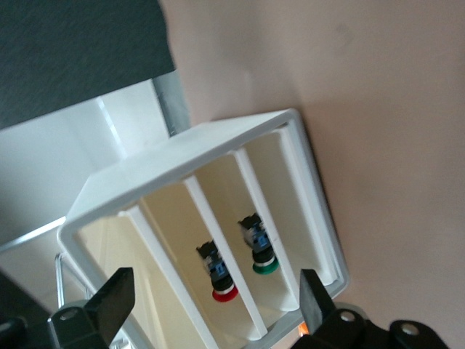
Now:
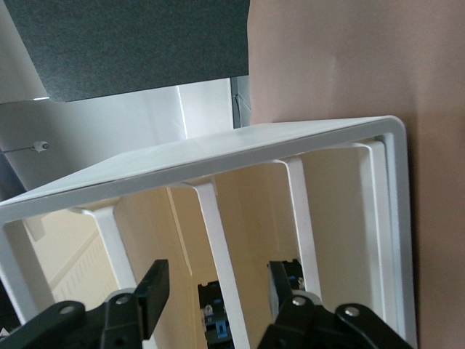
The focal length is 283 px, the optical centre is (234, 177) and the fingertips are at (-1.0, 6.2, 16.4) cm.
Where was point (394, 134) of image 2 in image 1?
[294, 119]
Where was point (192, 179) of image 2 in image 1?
[181, 177]
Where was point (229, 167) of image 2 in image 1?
[201, 163]
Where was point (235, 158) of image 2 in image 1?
[204, 157]
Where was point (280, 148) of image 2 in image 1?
[231, 143]
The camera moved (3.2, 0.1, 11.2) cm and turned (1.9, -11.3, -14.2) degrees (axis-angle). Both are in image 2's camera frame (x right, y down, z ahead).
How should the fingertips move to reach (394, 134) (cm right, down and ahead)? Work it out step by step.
Same point in image 1: (294, 119)
Lens distortion: small
Corrected for the turn = (294, 119) rotated by (-1.9, 11.3, 14.2) degrees = (367, 150)
Parallax in x = 367 - 394 = -27 px
Pixels from centre = 367 - 234 = 133 px
Depth = (focal length * move right - pixels from centre * move ahead) / parallax = (283 * 3.2 - 133 * 11.2) / (-27) = (905.6 - 1489.6) / (-27) = -584 / (-27) = 21.6 cm
Right of the camera: about 12.4 cm
Down from the camera: about -3.4 cm
Offset = (right, down, depth) - fingertips = (12.4, -3.4, 21.6) - (-1.0, 6.2, 16.4) = (13.4, -9.6, 5.2) cm
Between the fingers? no
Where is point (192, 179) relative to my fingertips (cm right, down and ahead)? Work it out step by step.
Same point in image 1: (181, 177)
Lens distortion: small
Corrected for the turn = (181, 177) rotated by (-1.9, 11.3, 14.2) degrees = (237, 180)
Parallax in x = 237 - 192 = 45 px
Pixels from centre = 237 - 234 = 3 px
Depth = (focal length * move right - pixels from centre * move ahead) / parallax = (283 * 3.2 - 3 * 11.2) / 45 = (905.6 - 33.6) / 45 = 872 / 45 = 19.4 cm
Right of the camera = (x - centre x) * depth / focal length = (192 - 234) * 19.4 / 283 = -2.9 cm
Down from the camera = (y - centre y) * depth / focal length = (179 - 177) * 19.4 / 283 = 0.1 cm
Offset = (right, down, depth) - fingertips = (-2.9, 0.1, 19.4) - (-1.0, 6.2, 16.4) = (-1.9, -6.1, 3.0) cm
Between the fingers? no
